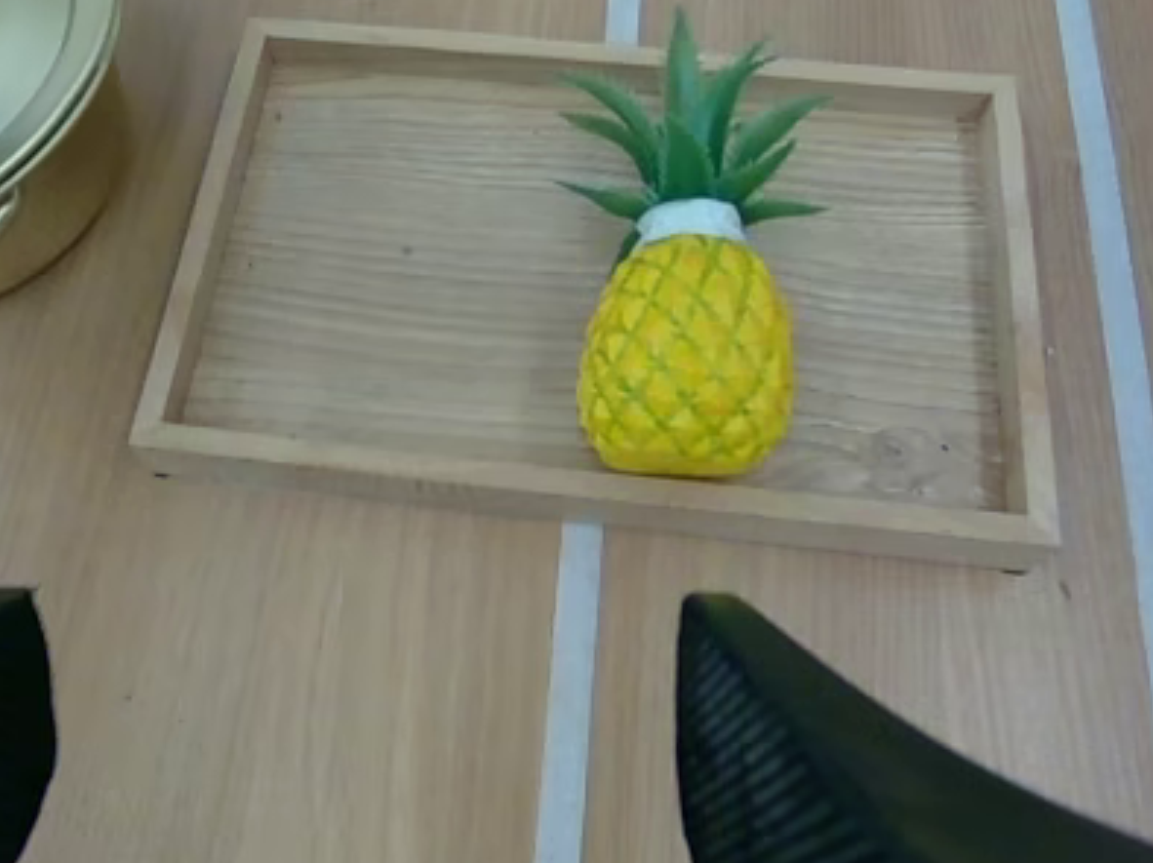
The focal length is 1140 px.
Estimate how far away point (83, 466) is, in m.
0.351
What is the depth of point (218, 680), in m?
0.321
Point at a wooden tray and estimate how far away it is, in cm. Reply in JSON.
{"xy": [387, 276], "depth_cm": 36.6}
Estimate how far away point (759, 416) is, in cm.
28.9
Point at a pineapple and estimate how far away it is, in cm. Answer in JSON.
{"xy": [689, 364], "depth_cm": 28.8}
